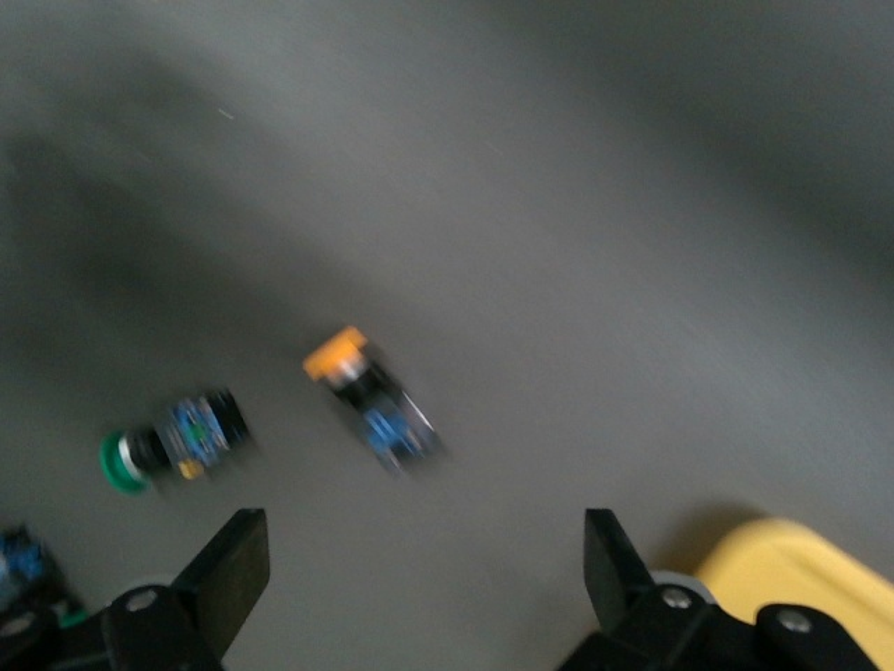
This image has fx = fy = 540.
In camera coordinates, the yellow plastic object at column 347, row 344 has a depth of thirty-one centimetres.
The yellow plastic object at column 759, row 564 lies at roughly thirty-three centimetres from the camera.
